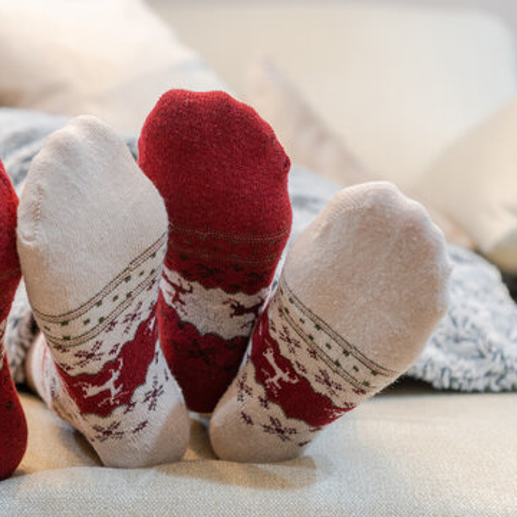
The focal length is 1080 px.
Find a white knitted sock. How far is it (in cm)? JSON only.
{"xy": [101, 295], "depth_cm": 69.4}
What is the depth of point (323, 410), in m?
0.740
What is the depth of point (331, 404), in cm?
73.6
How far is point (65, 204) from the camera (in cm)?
67.5
